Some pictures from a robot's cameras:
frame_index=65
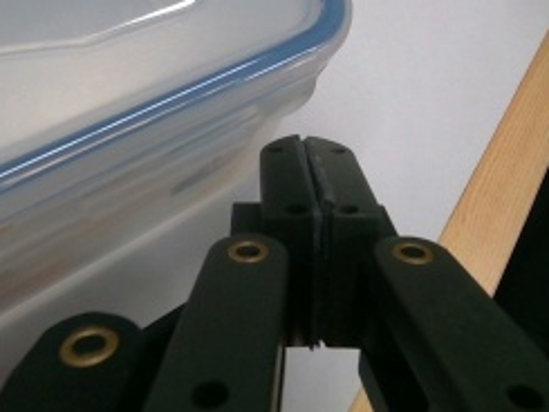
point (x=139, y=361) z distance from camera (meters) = 0.061
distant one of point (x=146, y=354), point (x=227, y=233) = point (x=227, y=233)
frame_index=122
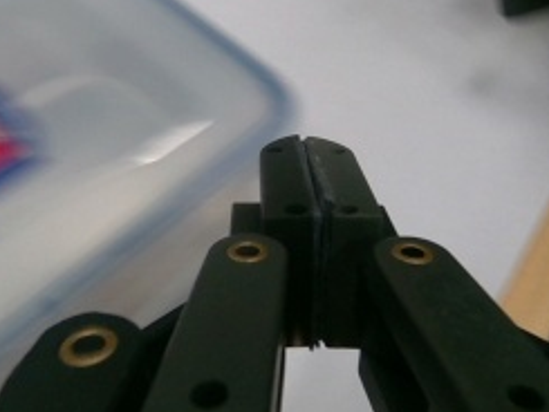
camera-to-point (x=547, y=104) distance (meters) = 0.292
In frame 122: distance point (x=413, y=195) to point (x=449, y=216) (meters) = 0.019
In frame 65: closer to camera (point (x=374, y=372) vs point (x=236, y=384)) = point (x=236, y=384)
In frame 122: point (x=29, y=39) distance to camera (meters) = 0.245
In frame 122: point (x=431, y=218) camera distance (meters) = 0.230
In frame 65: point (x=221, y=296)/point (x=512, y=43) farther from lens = point (x=512, y=43)
